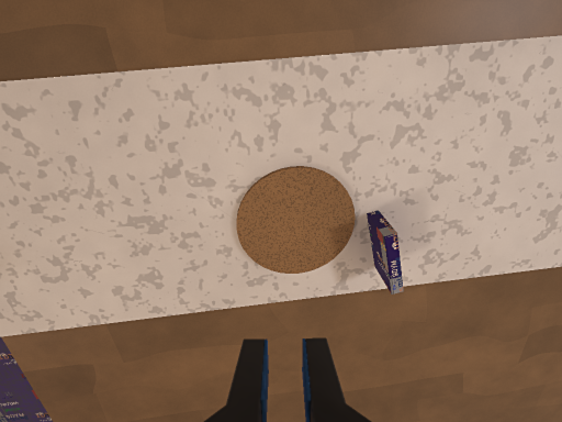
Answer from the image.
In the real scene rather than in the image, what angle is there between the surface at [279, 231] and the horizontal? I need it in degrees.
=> 0
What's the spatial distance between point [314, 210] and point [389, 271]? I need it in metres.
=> 0.074
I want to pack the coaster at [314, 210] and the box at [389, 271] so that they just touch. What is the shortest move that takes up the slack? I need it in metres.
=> 0.011
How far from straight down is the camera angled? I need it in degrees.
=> 27
